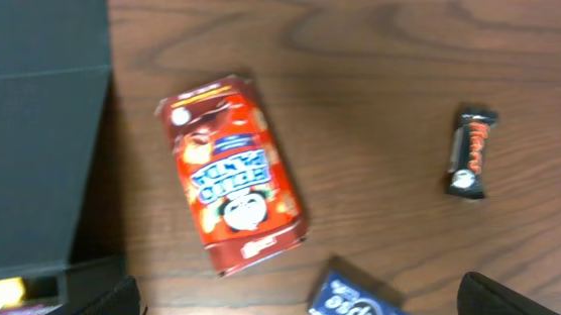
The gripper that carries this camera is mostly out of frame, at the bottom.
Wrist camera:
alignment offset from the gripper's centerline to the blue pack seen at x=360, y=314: 5 cm to the right, 14 cm down
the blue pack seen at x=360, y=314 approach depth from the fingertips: 12 cm
